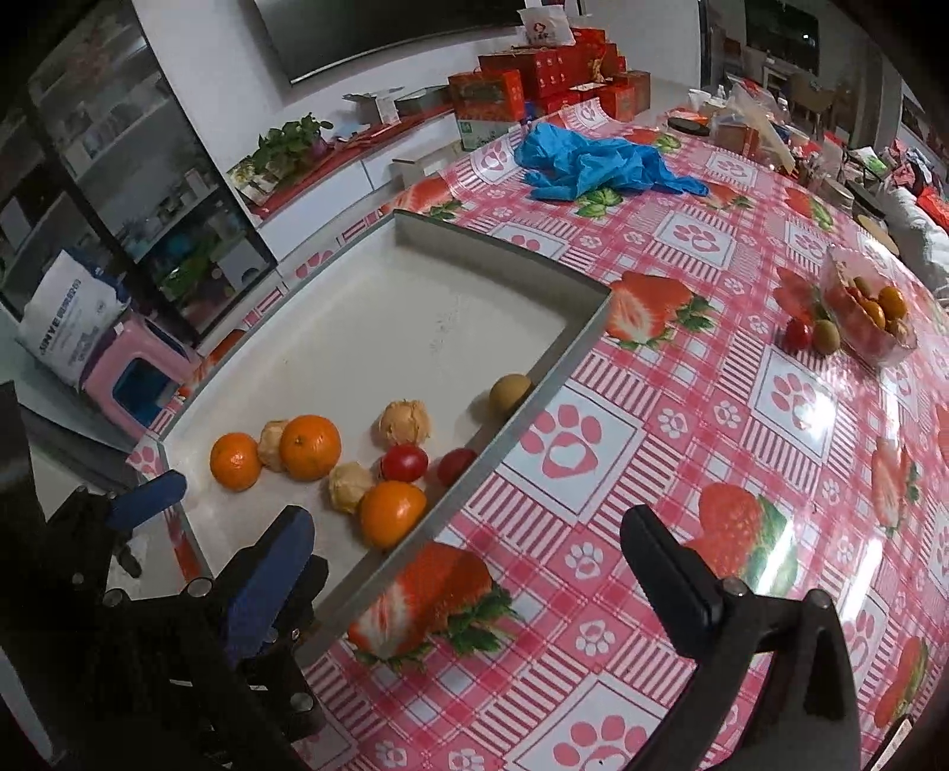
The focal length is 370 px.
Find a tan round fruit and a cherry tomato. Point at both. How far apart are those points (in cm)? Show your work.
Tan round fruit: at (509, 392), depth: about 19.3 cm
Cherry tomato: at (407, 461), depth: about 18.5 cm
Offset across the image: about 6.4 cm
Depth offset = 19.3 - 18.5 = 0.8 cm
Distance = sqrt(offset across the image^2 + depth offset^2) = sqrt(6.4^2 + 0.8^2) = 6.4 cm
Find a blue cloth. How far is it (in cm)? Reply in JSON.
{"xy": [571, 164], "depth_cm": 32.7}
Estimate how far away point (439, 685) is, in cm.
14.3
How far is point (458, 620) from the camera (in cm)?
16.0
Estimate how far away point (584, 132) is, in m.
0.404
